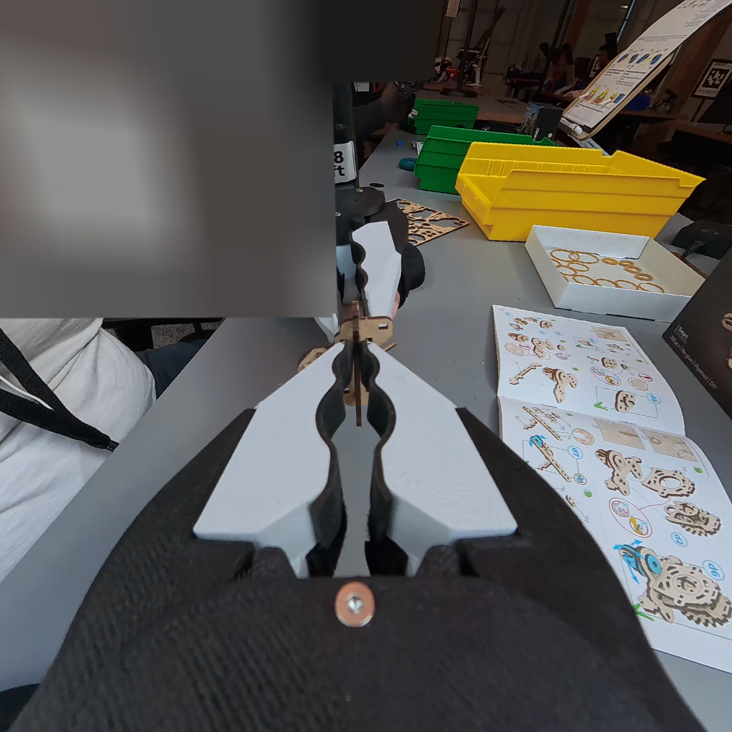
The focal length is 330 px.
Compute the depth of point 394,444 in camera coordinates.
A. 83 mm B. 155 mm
A
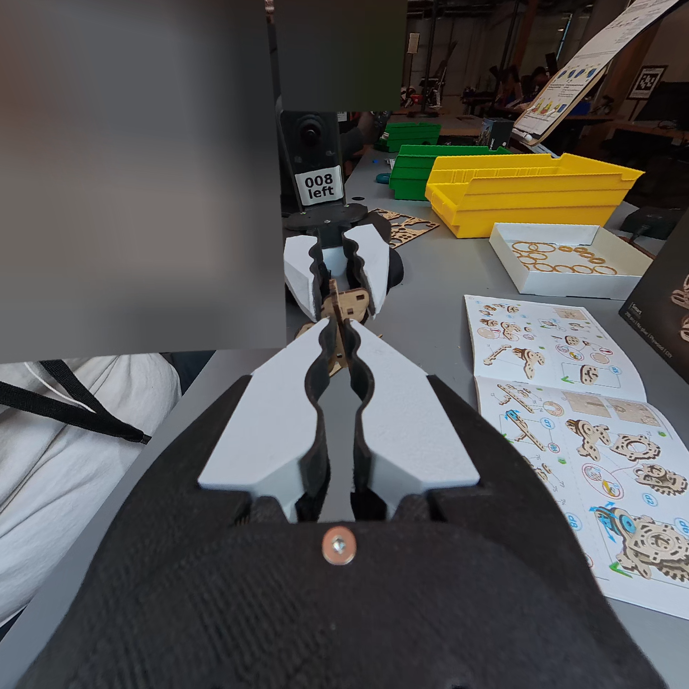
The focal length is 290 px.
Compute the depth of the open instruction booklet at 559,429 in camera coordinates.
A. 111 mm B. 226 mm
B
